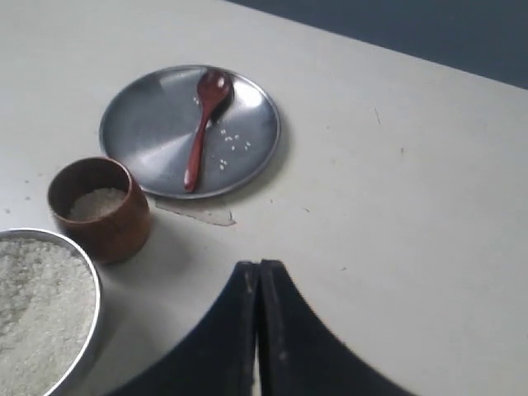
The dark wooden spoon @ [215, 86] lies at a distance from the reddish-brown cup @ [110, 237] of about 0.238 m.
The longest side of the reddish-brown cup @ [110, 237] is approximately 0.093 m.
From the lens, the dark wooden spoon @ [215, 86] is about 0.490 m away.
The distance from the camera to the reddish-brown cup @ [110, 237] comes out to 0.323 m.
